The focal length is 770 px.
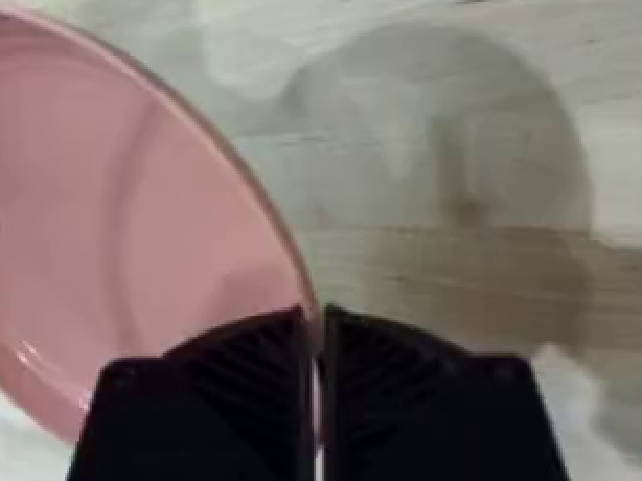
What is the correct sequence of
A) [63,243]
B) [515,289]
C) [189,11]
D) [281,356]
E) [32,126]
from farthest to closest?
1. [189,11]
2. [515,289]
3. [63,243]
4. [32,126]
5. [281,356]

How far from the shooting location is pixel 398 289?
340 mm

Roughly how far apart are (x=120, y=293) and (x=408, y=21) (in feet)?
0.558

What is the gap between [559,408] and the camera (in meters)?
0.299

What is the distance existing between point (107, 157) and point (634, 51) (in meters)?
0.186

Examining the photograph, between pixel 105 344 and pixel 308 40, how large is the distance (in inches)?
6.91

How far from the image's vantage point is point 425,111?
32.5 cm

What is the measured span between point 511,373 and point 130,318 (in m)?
0.138

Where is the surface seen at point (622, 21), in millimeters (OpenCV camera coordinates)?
(107, -78, 275)

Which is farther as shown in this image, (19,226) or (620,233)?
(620,233)

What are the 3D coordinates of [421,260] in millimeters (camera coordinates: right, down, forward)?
(43, 9, 332)

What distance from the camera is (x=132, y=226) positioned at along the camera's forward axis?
22.6cm

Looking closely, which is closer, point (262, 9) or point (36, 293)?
point (36, 293)

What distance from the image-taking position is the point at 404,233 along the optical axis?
0.336 m

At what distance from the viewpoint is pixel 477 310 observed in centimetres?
31.8

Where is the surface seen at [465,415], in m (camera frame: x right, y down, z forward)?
(0.027, 0.033, 0.143)

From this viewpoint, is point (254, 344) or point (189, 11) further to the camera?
point (189, 11)

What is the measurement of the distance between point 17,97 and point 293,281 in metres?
0.101

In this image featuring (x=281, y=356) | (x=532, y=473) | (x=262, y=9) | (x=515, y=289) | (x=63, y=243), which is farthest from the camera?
(x=262, y=9)

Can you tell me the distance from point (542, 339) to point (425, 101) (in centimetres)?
10.9

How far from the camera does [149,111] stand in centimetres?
19.4

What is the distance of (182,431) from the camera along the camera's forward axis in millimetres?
141

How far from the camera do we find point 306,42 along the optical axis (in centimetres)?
36.0
